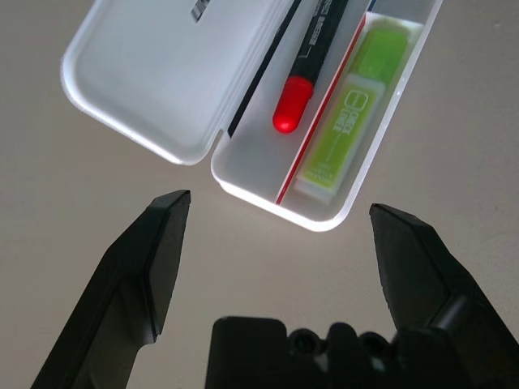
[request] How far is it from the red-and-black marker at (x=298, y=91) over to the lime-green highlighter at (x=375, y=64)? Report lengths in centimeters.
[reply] 4.8 cm.
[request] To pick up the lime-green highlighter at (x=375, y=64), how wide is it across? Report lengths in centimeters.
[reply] 2.3 cm.
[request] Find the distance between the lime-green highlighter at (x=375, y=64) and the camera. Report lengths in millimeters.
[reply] 192 mm.
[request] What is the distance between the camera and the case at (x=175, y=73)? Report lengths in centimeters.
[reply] 17.7 cm.
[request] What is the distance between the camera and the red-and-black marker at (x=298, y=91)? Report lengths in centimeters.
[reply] 19.7 cm.
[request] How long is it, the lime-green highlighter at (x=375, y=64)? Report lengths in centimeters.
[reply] 11.6 cm.
